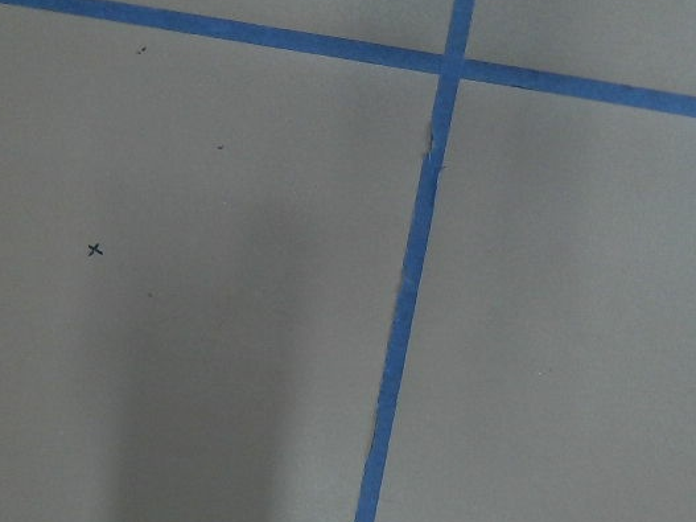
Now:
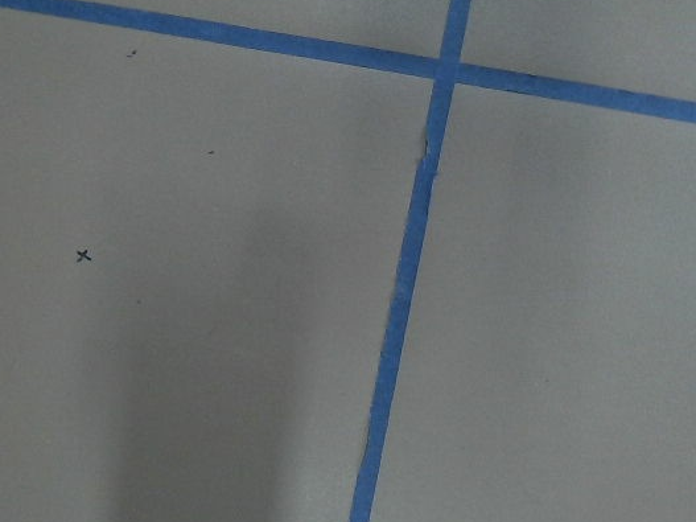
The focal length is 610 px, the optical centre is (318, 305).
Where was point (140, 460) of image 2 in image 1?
[152, 450]
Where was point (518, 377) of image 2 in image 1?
[522, 367]
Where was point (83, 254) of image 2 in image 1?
[95, 248]
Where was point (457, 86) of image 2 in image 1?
[462, 82]
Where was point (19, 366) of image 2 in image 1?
[31, 359]
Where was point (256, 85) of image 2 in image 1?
[265, 81]
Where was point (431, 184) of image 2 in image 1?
[436, 178]
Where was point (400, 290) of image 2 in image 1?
[407, 282]
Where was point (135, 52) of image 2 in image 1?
[145, 49]
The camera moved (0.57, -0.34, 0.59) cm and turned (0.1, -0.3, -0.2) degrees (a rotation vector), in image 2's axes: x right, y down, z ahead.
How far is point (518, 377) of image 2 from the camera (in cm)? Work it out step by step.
Same point in image 1: (522, 367)
Lens distortion: small
Without the rotation = (522, 367) rotated by (-0.1, 0.3, 0.2) degrees = (525, 369)
Parallax in y = 369 - 377 = -8 px, too small to triangulate
Estimated depth ~ 31.1 cm
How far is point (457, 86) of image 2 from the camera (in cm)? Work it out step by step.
Same point in image 1: (462, 82)
Lens distortion: small
Without the rotation = (462, 82) rotated by (-0.1, 0.3, 0.2) degrees = (466, 83)
Parallax in x = 466 - 457 = 9 px, too small to triangulate
Estimated depth ~ 30.7 cm
